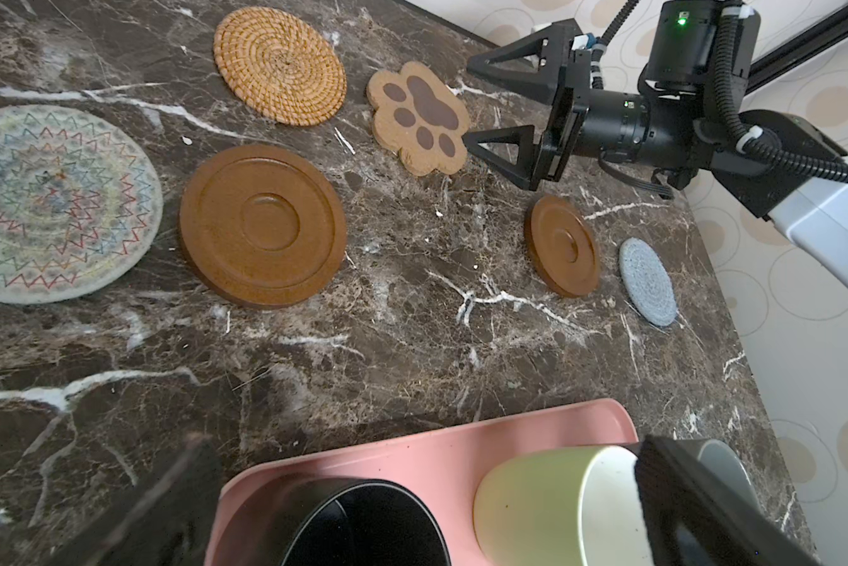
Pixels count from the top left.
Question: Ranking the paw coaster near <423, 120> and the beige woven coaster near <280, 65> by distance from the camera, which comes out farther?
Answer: the paw coaster

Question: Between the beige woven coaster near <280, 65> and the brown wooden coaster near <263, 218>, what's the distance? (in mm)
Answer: ~130 mm

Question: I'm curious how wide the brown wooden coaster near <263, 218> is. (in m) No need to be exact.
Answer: ~0.11 m

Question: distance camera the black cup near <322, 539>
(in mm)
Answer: ~240 mm

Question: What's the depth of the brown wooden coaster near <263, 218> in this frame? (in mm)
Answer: ~290 mm

